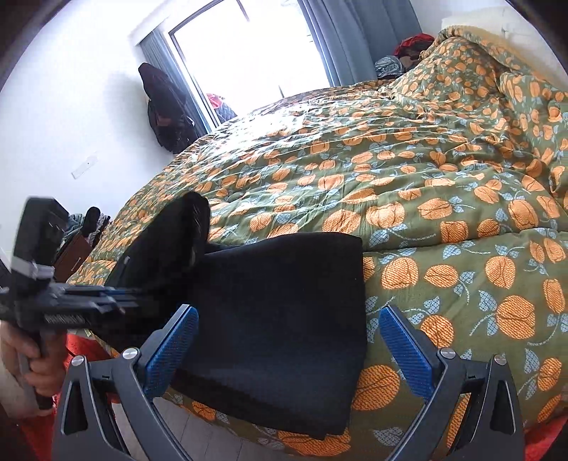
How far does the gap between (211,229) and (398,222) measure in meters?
0.282

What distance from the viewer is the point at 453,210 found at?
19.0 cm

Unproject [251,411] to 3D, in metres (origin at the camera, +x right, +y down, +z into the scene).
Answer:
(-0.025, 0.120, 0.122)

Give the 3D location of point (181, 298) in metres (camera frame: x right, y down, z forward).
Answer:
(-0.117, 0.060, 0.219)

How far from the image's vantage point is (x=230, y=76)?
2.340 meters

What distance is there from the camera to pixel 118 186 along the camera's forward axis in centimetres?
174.0

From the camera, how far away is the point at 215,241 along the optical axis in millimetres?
313

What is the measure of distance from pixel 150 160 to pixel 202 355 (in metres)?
2.747

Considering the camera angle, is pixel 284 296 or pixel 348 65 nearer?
pixel 284 296

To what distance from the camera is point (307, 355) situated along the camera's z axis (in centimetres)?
14.5

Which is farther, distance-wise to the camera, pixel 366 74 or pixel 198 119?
pixel 198 119

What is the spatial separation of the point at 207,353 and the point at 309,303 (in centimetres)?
10.0

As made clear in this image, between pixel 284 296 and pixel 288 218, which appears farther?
pixel 288 218

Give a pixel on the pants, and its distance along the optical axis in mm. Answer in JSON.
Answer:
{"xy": [284, 301], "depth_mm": 181}

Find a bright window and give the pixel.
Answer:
(248, 46)

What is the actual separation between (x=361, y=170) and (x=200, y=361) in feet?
1.193

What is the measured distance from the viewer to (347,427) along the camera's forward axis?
0.105 m

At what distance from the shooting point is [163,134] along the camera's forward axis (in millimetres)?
2137

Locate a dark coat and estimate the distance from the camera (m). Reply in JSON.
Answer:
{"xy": [163, 106], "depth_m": 1.907}

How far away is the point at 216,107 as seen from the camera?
2.721m

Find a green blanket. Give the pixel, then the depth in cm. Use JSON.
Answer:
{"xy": [408, 170], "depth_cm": 30.2}
